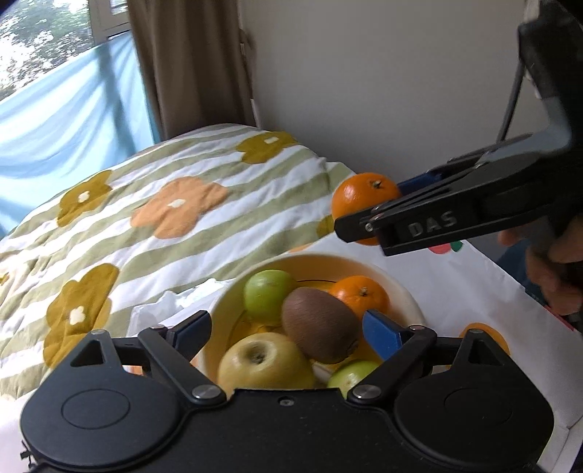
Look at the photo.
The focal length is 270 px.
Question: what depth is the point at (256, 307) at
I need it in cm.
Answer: 23.5

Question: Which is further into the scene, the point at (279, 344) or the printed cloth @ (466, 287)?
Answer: printed cloth @ (466, 287)

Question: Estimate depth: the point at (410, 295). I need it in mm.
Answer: 237

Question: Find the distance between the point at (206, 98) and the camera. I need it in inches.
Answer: 45.8

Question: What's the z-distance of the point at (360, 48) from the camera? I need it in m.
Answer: 0.654

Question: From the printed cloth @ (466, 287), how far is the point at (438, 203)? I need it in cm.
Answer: 23.9

